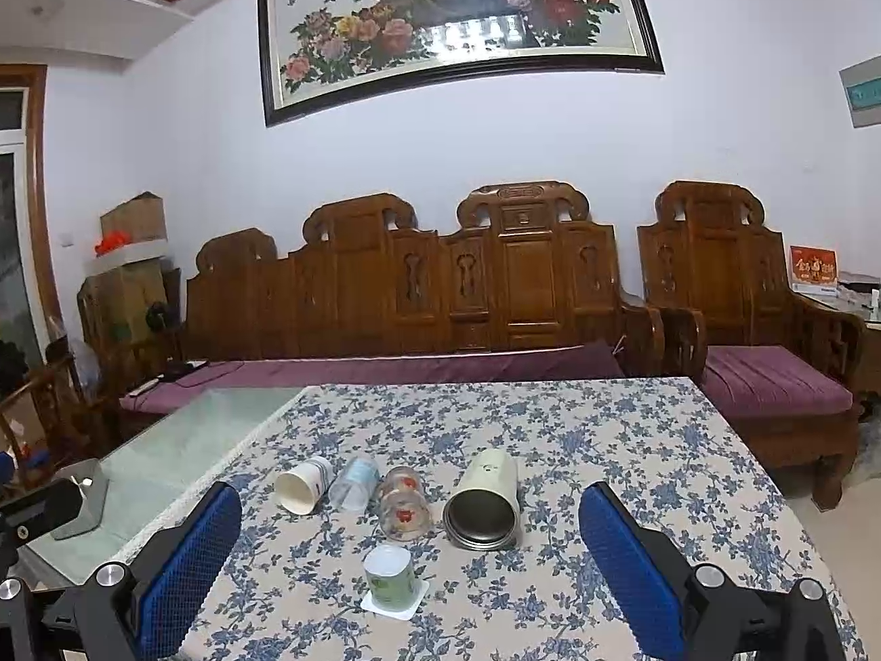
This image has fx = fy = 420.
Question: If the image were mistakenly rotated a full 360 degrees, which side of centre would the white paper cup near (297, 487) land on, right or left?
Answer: Left.

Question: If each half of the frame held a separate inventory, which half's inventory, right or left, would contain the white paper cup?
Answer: Left.

